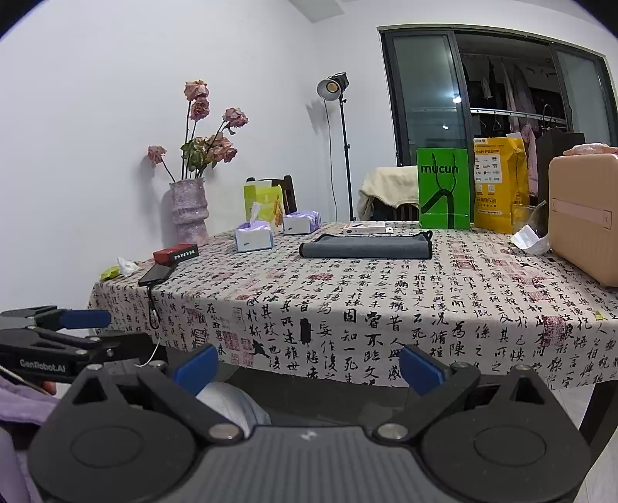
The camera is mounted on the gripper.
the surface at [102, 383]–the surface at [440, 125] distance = 262.2cm
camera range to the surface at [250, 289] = 49.1cm
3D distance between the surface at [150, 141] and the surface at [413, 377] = 104.5cm
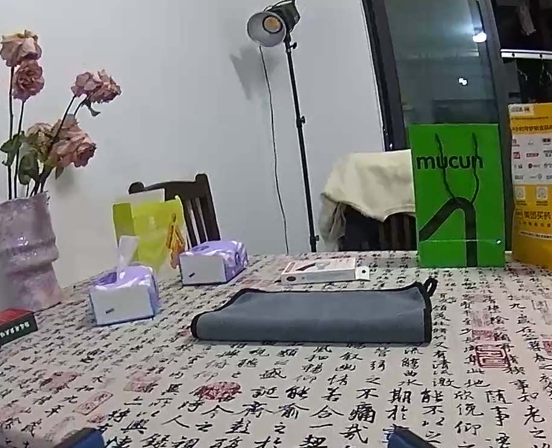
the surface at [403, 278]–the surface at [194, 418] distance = 49.7cm
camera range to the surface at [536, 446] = 25.6cm
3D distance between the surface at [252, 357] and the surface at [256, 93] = 183.9cm
